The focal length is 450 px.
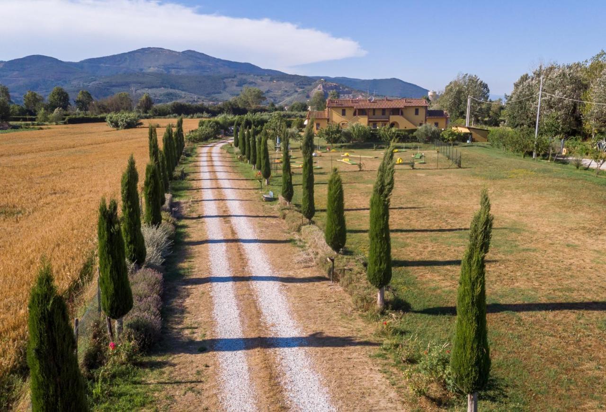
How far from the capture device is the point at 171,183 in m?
32.0

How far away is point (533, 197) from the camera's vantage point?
2630 centimetres

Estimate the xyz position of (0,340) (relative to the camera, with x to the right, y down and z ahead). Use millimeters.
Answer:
(-6039, 2687, 8930)

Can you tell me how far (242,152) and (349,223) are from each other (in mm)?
29539

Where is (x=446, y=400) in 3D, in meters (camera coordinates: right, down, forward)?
(2.51, 3.40, 7.82)

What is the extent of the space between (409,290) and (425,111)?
201 ft

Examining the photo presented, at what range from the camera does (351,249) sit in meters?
16.4

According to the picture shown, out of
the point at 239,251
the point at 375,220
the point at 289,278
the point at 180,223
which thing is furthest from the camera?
the point at 180,223

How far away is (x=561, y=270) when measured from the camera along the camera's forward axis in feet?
46.5

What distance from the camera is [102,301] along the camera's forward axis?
9391mm

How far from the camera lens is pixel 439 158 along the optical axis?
46344mm

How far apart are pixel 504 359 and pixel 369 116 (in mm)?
63654

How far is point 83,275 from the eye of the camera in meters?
12.9

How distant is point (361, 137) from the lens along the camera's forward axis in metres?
57.9

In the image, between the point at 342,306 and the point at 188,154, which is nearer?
the point at 342,306

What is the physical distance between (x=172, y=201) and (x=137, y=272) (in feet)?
39.8

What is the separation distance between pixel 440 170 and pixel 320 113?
3681 cm

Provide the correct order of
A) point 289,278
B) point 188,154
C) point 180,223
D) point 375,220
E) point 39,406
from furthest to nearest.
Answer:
point 188,154
point 180,223
point 289,278
point 375,220
point 39,406

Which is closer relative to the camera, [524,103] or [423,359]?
[423,359]

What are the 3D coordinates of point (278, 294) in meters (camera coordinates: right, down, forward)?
(-0.68, 2.47, 12.52)

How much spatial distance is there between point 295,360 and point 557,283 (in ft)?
28.2

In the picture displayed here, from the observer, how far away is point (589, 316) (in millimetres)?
10984

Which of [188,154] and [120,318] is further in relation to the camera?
[188,154]
